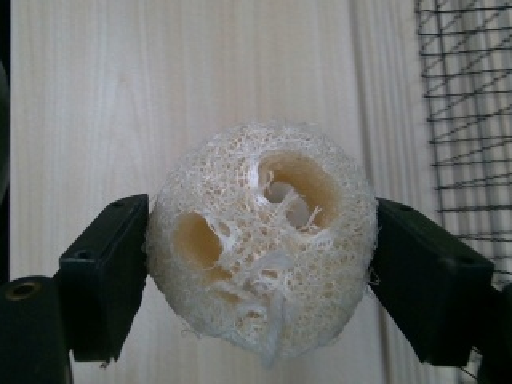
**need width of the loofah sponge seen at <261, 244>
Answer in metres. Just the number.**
0.054

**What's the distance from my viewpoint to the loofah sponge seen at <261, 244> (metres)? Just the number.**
0.079

